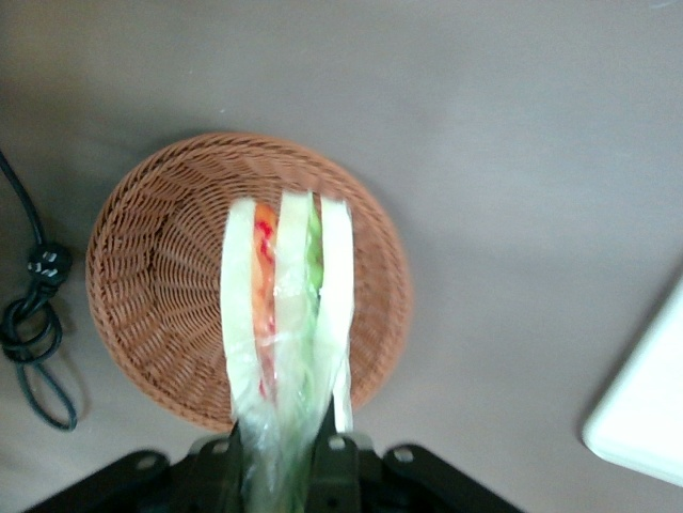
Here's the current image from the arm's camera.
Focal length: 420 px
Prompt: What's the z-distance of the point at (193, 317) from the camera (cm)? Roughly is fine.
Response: 40

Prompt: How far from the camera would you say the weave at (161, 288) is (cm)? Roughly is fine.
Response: 39

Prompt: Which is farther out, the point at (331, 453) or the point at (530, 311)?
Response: point at (530, 311)

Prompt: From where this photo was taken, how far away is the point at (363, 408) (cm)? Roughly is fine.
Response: 45

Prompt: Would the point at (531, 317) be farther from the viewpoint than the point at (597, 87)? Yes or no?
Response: Yes

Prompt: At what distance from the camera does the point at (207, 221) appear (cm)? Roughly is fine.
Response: 38

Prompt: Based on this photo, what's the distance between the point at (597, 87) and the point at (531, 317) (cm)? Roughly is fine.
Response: 22

